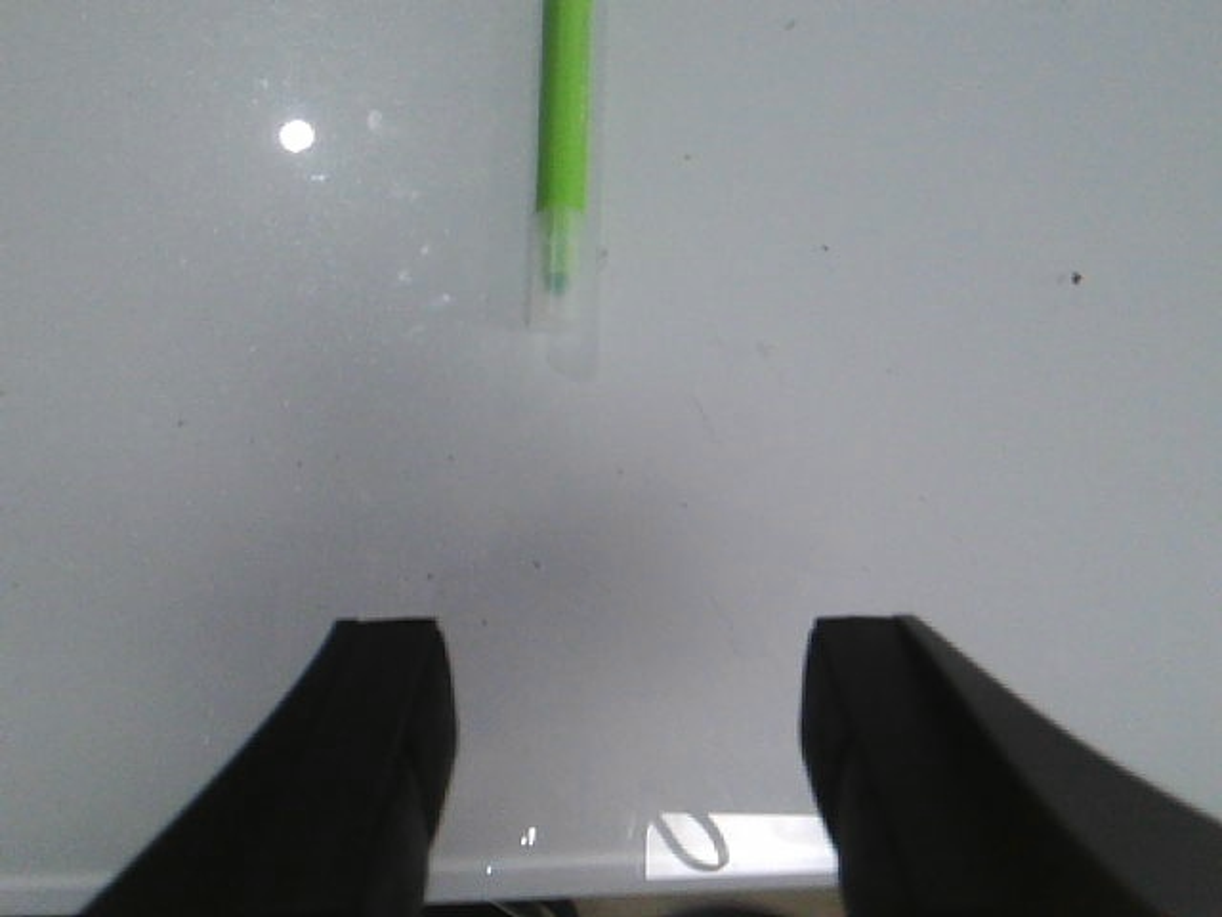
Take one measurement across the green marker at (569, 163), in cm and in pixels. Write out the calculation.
Real span ≈ 1.5 cm
Endpoints: (539, 163), (586, 164)
Span in the image = sqrt((586 - 539)^2 + (164 - 163)^2) = 47 px
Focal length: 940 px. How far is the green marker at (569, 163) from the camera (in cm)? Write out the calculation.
Distance from the camera = focal length * real span / span in the image = 940 * 1.5 / 47 = 30.0 cm
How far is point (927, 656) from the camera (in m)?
0.099
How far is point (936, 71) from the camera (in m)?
0.324
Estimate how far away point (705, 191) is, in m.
0.310
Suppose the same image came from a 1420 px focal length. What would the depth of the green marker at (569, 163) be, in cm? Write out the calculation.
Distance from the camera = focal length * real span / span in the image = 1420 * 1.5 / 47 = 45.3 cm
